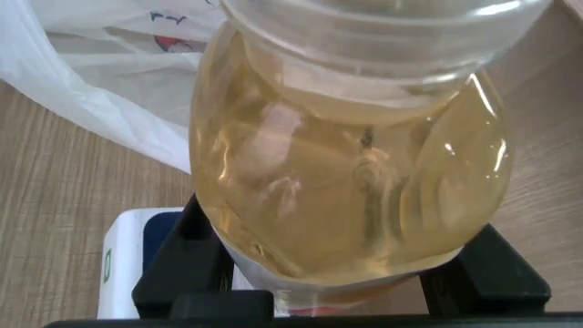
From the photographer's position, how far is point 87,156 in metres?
0.20

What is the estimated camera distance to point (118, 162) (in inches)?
8.26

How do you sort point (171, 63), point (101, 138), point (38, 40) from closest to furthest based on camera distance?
point (38, 40)
point (101, 138)
point (171, 63)

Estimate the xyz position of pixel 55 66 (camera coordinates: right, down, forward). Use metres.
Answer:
(-0.136, -0.055, 0.169)

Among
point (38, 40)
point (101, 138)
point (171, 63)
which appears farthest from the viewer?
point (171, 63)

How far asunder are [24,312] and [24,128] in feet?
0.36

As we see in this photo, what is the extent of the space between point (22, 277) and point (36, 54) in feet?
0.40

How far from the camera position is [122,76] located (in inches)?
9.44

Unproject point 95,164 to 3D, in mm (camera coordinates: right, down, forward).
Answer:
(-133, 2, 200)

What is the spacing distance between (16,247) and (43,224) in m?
0.02

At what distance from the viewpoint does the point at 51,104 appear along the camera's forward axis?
0.636 ft

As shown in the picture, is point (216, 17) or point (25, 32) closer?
point (25, 32)

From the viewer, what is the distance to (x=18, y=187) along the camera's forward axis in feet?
0.56

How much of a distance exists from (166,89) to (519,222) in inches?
13.38

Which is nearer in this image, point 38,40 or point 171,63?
point 38,40

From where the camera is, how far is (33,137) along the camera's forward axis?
7.34 inches

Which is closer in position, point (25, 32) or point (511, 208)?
point (25, 32)

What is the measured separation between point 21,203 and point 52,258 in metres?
0.04

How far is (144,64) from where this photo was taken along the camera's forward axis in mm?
257

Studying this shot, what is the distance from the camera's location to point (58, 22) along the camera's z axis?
235 mm

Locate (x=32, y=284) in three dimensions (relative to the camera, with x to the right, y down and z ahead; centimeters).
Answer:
(-13.5, 6.4, 15.4)

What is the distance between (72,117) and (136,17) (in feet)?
0.41

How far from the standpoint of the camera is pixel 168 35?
11.49 inches
